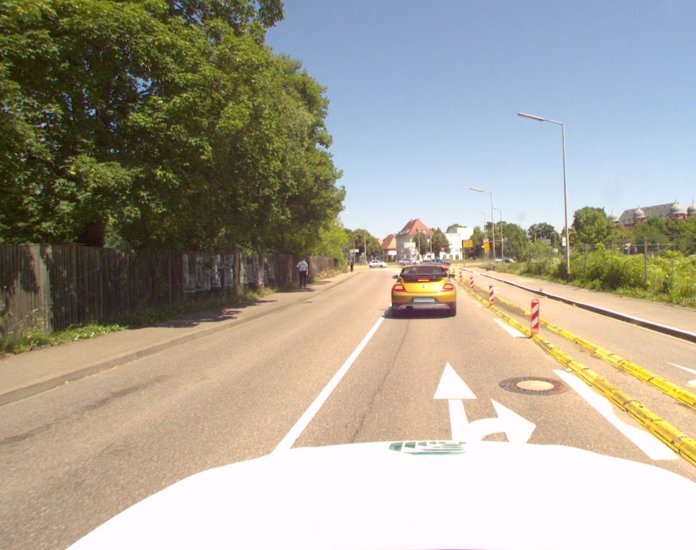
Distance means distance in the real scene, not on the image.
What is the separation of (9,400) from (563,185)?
23.4 meters

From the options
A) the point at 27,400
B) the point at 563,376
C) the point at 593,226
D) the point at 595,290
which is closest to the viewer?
the point at 563,376

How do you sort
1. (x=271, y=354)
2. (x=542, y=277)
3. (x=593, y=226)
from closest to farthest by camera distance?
(x=271, y=354) < (x=542, y=277) < (x=593, y=226)

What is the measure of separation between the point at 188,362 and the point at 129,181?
4106 millimetres

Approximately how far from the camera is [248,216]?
578 inches

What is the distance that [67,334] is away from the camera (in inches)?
424

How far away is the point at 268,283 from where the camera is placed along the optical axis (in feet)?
82.1

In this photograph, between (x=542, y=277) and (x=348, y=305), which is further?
(x=542, y=277)

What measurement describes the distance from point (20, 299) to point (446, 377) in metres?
8.63

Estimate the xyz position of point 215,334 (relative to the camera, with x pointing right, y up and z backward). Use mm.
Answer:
(-3034, -1386, -12009)

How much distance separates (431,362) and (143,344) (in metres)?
5.87

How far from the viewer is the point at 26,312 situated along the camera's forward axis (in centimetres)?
1055

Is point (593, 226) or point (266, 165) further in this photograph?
point (593, 226)

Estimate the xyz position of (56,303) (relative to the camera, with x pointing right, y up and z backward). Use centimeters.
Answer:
(-606, -57, -1126)

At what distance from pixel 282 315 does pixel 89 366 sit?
789 centimetres

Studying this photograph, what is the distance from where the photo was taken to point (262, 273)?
939 inches

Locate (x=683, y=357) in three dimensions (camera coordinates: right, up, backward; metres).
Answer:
(5.32, -1.30, -6.86)

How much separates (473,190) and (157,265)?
4055cm

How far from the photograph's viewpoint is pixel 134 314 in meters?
14.0

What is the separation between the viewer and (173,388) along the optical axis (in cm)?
683

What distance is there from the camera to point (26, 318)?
10.6 metres

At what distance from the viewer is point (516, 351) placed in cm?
770

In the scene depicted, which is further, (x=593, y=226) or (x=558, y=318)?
(x=593, y=226)
